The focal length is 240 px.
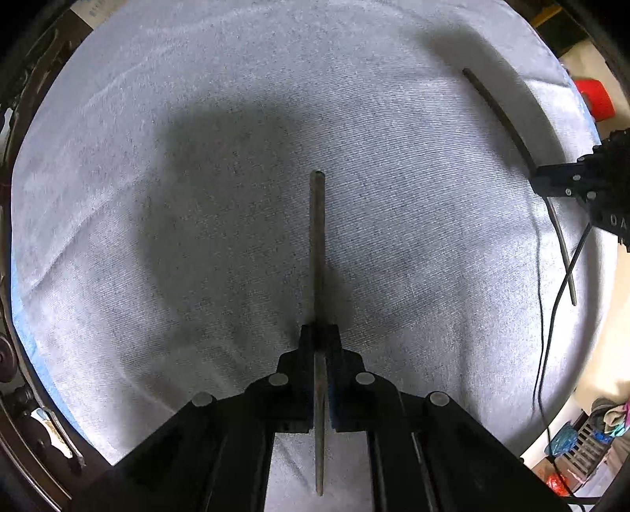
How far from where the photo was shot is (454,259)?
0.119 m

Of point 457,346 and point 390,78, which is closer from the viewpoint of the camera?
point 390,78

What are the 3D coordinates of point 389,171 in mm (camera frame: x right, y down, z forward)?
(38, -50, 112)

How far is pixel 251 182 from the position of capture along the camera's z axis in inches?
4.32

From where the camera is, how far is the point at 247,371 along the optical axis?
0.122 meters

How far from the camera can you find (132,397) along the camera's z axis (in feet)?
0.399

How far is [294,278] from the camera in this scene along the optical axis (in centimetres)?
11.7

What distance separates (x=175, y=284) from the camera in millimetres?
114

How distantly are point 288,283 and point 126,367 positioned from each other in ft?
0.429

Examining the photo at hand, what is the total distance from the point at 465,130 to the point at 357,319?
133 mm

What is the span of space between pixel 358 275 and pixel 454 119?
0.377 ft

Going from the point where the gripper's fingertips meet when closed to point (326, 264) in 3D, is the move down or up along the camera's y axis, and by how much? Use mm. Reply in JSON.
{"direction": "up", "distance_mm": 37}

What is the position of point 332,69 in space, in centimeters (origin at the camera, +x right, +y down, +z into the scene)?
(1.1, -11.4, 10.2)

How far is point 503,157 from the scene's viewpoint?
0.112 m

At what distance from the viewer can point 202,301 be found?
0.380 ft

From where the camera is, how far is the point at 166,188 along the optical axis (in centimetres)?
10.7

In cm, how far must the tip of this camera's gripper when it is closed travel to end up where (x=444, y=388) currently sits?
9.9

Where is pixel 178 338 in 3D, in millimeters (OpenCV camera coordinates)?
(-77, 38, 118)

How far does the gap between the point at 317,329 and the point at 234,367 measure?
52 millimetres

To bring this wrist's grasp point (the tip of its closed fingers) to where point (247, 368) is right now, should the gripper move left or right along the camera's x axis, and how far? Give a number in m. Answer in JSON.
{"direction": "left", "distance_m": 0.036}

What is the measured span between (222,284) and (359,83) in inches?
5.24

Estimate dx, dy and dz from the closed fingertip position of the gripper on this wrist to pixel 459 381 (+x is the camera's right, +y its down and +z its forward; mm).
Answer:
(101, 41, 1)

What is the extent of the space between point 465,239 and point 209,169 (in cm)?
14.4
